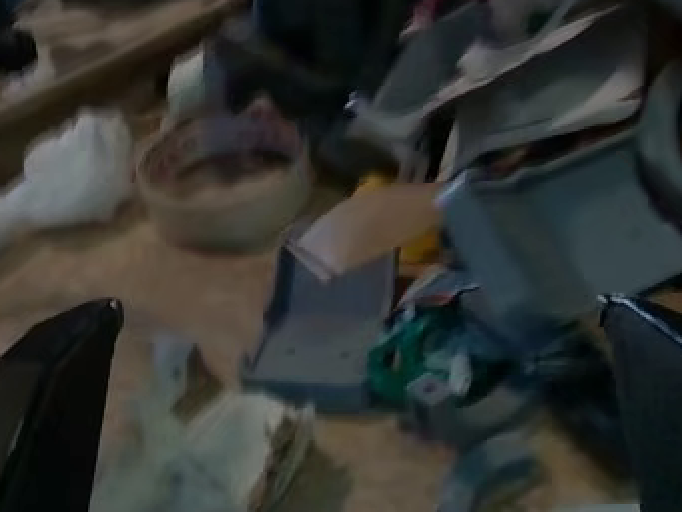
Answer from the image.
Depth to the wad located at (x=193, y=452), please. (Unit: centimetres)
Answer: roughly 24.6 cm
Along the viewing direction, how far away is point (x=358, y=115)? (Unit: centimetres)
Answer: roughly 33.5 cm
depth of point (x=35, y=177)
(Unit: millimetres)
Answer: roughly 363 mm
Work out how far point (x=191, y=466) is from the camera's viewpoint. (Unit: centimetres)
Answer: roughly 24.3 cm
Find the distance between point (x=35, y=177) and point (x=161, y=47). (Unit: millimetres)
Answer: roughly 122 mm
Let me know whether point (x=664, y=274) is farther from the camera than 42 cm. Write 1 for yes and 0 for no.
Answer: 0
